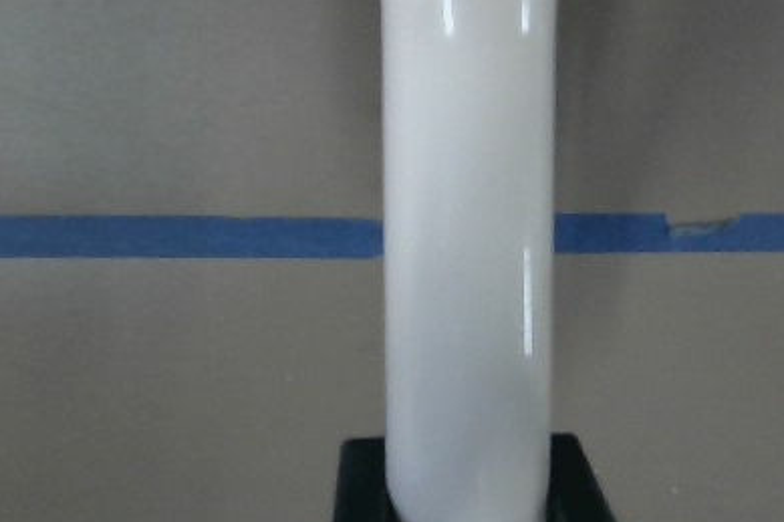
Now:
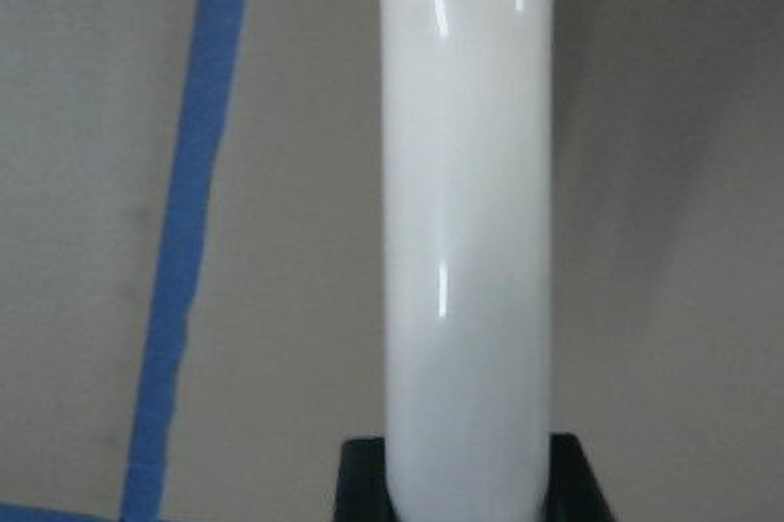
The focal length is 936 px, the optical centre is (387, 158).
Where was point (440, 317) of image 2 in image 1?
moved
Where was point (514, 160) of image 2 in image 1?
moved
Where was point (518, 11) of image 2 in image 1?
moved
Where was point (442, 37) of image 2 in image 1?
moved
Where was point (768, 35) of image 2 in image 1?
out of view
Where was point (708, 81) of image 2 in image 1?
out of view
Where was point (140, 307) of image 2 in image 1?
out of view
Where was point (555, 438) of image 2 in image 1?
on the gripper
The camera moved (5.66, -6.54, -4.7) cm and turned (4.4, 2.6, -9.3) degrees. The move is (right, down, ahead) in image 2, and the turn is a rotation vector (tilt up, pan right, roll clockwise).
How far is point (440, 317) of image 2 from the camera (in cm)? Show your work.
Same point in image 1: it moved, so can't triangulate
Depth ≈ 12.1 cm
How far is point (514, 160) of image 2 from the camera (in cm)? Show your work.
Same point in image 1: it moved, so can't triangulate
Depth ≈ 11.9 cm
